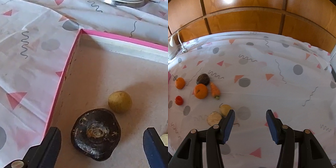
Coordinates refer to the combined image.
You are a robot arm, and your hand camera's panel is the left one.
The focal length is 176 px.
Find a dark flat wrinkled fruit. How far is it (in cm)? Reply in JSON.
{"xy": [96, 138], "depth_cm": 15.3}
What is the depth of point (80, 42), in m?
0.259
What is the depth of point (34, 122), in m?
0.177
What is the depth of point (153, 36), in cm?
32.6
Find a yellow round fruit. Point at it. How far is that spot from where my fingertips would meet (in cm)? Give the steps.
Where the fingertips would meet: pixel (101, 129), depth ≈ 13.1 cm
Yellow round fruit: pixel (120, 102), depth ≈ 19.0 cm
Forward = object depth - fingertip depth = 19.0 - 13.1 = 5.9 cm
Right of the fingertips ≈ 2.1 cm
Down from the fingertips ≈ -1.5 cm
Total distance = √(forward² + right² + down²) = √(5.9² + 2.1² + (-1.5)²) = 6.4 cm
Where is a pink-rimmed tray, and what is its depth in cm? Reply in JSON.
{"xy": [160, 49], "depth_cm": 26.5}
